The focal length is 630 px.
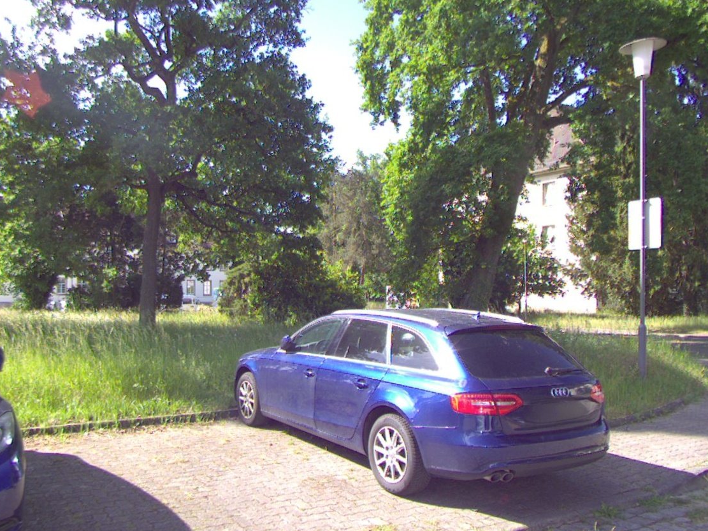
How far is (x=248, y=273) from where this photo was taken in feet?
98.0

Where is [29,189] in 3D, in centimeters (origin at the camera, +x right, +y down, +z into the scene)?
(-1018, -234, 1868)

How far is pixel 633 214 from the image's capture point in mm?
10720

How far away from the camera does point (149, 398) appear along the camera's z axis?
7.66 meters

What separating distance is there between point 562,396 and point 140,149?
14.3m

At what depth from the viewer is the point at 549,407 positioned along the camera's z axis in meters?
4.90

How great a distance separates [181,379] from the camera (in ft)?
27.5

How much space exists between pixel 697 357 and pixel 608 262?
25.1 m

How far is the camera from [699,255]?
3703 centimetres

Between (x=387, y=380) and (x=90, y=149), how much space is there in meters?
18.5

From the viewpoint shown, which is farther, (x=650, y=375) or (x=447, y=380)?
(x=650, y=375)

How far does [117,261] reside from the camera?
4549 centimetres

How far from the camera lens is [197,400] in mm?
7874

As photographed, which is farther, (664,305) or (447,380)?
(664,305)

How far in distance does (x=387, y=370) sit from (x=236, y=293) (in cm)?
2780

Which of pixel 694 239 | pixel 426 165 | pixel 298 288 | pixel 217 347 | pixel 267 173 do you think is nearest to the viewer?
pixel 217 347

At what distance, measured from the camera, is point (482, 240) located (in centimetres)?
2490

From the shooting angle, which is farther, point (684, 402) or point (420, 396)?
point (684, 402)

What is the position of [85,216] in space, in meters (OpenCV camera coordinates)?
(-19.79, -3.54, 44.43)

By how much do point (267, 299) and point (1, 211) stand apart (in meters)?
12.2

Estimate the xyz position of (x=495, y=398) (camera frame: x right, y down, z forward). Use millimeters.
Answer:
(1011, 937, 4706)

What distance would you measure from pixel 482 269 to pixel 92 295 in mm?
28286

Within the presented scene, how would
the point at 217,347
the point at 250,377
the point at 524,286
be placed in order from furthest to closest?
the point at 524,286, the point at 217,347, the point at 250,377
